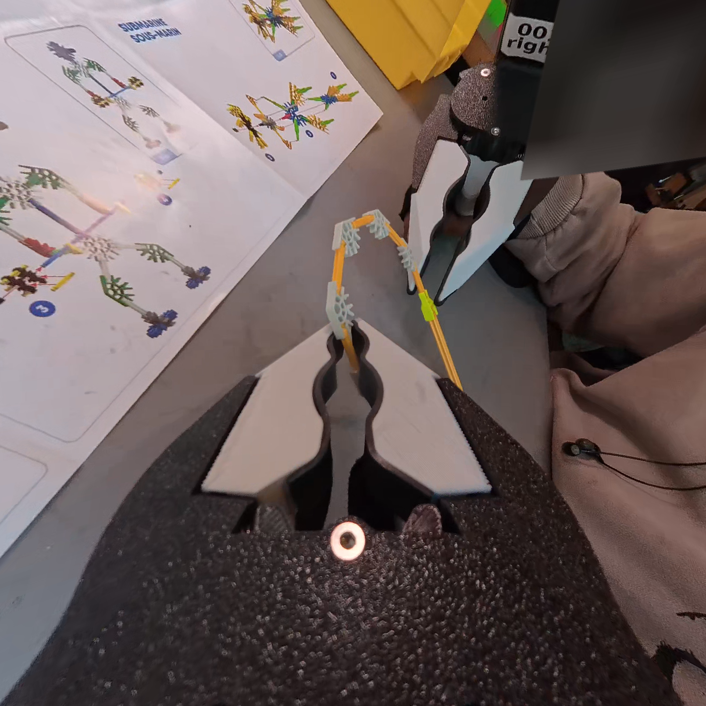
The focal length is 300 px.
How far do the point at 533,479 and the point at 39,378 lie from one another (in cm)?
15.7

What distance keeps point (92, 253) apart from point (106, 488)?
3.80 inches

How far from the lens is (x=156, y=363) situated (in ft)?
0.415

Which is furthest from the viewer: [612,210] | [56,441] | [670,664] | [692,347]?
[612,210]

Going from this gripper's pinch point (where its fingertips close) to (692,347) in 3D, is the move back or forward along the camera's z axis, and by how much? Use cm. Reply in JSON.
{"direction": "forward", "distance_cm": 11.3}

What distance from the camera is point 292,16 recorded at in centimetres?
25.7

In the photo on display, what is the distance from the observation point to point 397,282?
24.1cm

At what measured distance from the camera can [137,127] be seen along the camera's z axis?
15.7 cm

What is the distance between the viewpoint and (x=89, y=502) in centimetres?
10.2

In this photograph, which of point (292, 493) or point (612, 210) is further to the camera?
point (612, 210)

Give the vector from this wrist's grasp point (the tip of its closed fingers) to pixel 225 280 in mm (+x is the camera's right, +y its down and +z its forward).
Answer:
(-68, -24, 4)

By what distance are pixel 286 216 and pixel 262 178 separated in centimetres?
2.9

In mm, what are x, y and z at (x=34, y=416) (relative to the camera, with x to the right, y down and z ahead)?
(-109, 21, 101)

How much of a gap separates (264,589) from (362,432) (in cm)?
13.0

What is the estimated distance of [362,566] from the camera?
0.162 ft

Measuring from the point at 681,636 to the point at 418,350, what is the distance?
228 mm

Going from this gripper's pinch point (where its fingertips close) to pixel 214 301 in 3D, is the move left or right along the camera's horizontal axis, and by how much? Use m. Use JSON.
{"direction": "left", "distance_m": 0.070}

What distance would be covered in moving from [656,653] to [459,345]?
227 mm

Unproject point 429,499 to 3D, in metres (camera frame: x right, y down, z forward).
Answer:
(0.016, 0.031, 0.064)

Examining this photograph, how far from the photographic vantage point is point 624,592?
0.198 m

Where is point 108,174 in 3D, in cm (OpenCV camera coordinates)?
(-11.6, -8.5, 14.1)

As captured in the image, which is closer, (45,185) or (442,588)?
(442,588)

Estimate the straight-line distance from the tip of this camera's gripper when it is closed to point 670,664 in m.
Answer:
0.276

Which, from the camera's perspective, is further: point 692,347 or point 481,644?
point 692,347

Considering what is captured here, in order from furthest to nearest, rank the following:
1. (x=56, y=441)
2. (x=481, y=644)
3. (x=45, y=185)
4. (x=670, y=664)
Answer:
(x=670, y=664) > (x=45, y=185) > (x=56, y=441) > (x=481, y=644)

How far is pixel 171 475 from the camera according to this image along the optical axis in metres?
0.067

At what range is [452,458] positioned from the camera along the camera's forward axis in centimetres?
7.1
